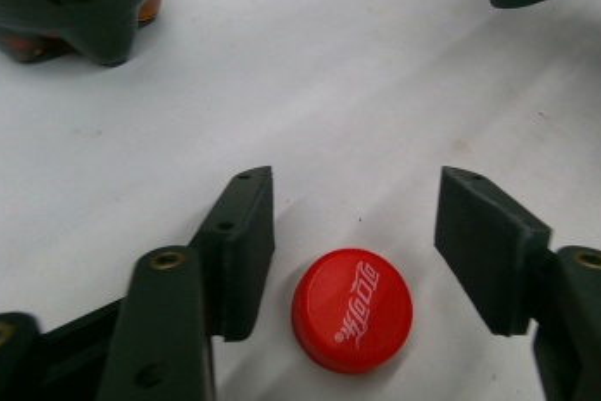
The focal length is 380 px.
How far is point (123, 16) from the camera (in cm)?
11.8
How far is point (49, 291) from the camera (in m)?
0.093
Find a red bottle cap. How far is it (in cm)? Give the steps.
Position in the image: (353, 308)
Endpoints: (309, 354), (394, 268)
Apparent size = sqrt((394 - 309)^2 + (354 - 268)^2) = 121 px
Real size: about 3.1 cm
Depth = focal length * real size / apparent size = 380 * 3.1 / 121 = 9.7 cm
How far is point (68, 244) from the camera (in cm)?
9.9
